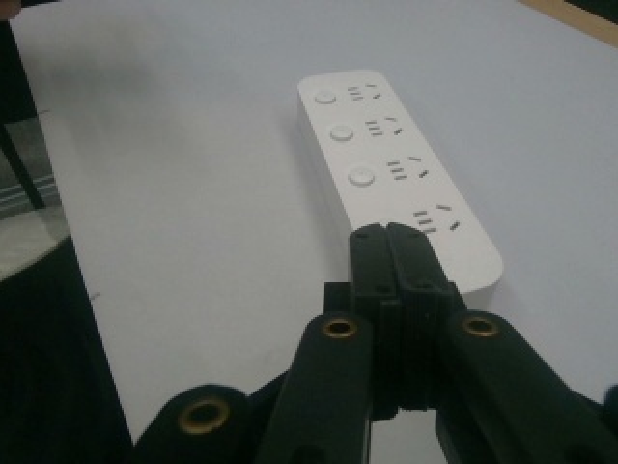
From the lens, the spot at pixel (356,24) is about 441 mm away.
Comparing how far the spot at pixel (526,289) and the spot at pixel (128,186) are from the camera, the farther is the spot at pixel (128,186).
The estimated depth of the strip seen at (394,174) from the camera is 243 mm.
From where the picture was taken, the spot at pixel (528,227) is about 257 mm away.
